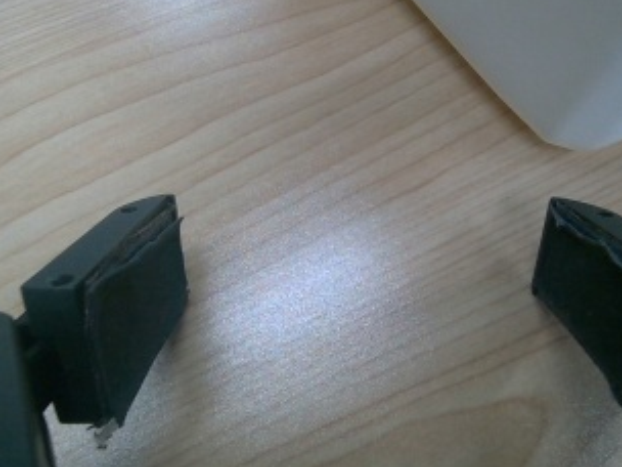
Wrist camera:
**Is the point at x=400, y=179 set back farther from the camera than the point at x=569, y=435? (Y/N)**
Y

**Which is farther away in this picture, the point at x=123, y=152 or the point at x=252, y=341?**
point at x=123, y=152

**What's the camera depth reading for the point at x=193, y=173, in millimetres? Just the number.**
119

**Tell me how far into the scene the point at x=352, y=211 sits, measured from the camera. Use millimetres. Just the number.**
113

